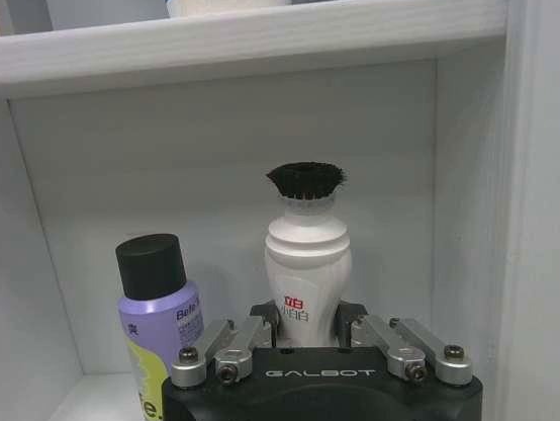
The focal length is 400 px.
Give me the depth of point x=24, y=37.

It's about 159 mm away.

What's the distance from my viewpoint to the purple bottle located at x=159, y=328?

Depth: 201 mm.

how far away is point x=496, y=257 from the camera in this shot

It's 166 mm away.

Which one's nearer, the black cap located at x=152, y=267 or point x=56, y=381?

Looks like the black cap located at x=152, y=267.

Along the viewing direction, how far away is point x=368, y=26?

Point x=368, y=26 sits about 147 mm away.

